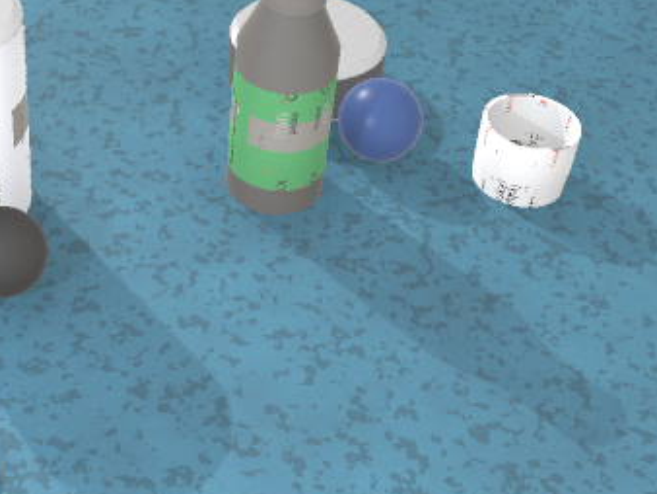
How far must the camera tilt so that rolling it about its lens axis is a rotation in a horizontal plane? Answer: 48 deg
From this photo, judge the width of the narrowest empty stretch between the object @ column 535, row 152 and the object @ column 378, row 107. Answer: 1 inch
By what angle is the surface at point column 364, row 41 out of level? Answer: 0 deg
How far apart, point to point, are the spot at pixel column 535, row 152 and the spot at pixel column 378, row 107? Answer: 3 inches
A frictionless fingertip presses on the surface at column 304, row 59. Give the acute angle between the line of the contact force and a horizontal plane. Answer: 25 deg
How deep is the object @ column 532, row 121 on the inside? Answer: 1 inch
